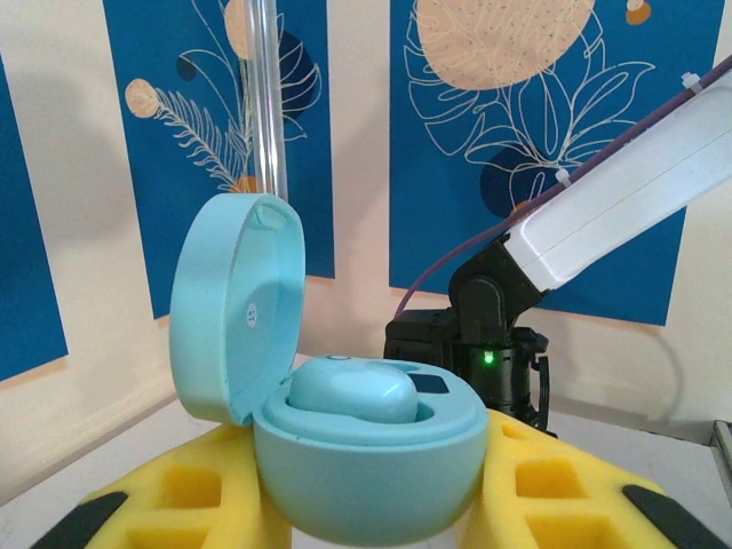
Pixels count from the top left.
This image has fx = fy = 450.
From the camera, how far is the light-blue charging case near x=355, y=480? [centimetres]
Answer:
6.7 centimetres
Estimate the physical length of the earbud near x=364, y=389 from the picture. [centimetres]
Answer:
2.3 centimetres
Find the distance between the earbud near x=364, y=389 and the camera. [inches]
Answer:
3.1 inches
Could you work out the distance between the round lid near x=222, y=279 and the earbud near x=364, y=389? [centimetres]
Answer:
3.1 centimetres
